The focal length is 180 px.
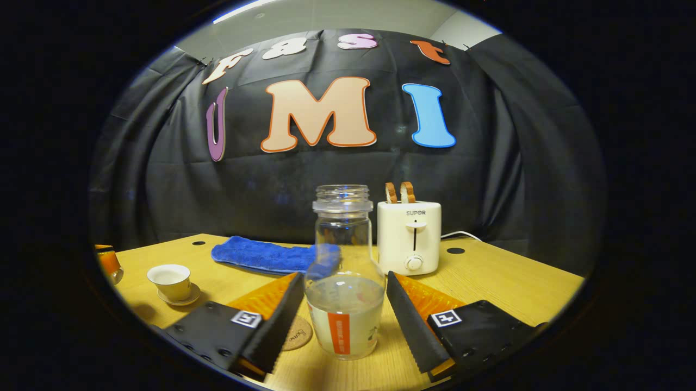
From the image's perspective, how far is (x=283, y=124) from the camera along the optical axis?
0.486 m

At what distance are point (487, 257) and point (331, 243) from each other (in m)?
0.477

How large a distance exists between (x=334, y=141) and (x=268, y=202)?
1.024 feet

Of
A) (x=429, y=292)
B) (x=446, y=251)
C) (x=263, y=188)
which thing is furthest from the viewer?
(x=263, y=188)

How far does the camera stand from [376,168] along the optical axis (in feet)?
1.672

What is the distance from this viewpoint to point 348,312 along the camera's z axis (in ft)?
0.306

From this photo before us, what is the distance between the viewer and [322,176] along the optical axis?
513 millimetres

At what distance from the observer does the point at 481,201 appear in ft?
1.669

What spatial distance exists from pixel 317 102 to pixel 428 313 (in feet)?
2.048

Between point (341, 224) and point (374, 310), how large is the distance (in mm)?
78

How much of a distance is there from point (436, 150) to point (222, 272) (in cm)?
73.0

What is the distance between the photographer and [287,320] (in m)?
0.082

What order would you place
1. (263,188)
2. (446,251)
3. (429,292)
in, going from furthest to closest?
1. (263,188)
2. (446,251)
3. (429,292)

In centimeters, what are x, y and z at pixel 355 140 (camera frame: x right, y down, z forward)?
(2.4, -20.5, 49.9)

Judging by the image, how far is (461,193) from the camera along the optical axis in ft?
1.672

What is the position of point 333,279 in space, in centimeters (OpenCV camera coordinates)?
(-1.0, 6.1, 10.4)

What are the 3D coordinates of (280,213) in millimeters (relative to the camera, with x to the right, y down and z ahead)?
(-223, 50, 535)

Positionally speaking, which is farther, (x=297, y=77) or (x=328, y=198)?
(x=297, y=77)

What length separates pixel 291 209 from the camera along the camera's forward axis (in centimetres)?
53.1

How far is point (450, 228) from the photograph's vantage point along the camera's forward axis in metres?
0.533

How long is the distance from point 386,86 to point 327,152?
370mm

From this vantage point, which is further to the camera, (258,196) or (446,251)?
(258,196)
